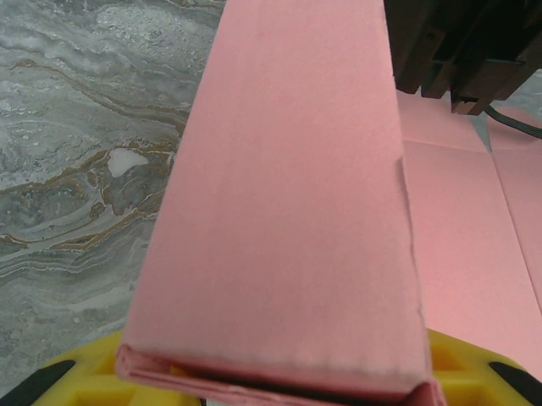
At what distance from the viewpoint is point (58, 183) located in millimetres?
180

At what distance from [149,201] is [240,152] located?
0.13 meters

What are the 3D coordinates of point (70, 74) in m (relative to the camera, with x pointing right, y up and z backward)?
(-0.130, 0.083, -0.210)

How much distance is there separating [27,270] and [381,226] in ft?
0.56

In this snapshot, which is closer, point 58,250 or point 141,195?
point 58,250

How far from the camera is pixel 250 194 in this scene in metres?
0.07

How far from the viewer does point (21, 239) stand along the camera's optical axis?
164 millimetres

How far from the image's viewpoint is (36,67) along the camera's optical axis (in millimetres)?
206

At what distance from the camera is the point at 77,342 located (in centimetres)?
15.3

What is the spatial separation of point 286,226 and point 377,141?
29 mm

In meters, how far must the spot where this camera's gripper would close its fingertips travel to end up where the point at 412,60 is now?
0.11

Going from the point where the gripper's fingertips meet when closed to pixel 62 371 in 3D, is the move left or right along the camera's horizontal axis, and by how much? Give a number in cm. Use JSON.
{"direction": "left", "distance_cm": 4.3}

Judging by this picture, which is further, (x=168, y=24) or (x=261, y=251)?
(x=168, y=24)

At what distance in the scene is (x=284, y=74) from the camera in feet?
0.28

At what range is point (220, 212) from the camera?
0.07 m

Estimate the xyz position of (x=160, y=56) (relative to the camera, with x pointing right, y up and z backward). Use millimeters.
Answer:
(-81, 105, -234)

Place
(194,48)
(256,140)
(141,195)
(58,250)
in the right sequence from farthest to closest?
1. (194,48)
2. (141,195)
3. (58,250)
4. (256,140)

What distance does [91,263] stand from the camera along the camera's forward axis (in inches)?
6.62

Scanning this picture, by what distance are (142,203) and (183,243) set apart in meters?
0.14

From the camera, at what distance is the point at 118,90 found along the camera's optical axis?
8.41 inches

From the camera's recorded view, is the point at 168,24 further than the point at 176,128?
Yes

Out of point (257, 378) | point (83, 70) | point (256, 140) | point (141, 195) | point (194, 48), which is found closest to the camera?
point (257, 378)

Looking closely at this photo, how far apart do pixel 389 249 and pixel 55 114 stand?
212 millimetres

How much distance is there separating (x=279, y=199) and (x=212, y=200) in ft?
0.04

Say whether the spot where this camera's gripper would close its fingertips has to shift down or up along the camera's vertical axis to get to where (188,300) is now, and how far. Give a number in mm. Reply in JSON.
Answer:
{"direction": "up", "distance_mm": 18}

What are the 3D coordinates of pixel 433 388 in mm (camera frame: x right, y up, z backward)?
(24, -28, -50)

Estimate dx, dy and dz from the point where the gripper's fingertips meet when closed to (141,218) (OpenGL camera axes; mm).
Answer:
(-75, 27, -91)
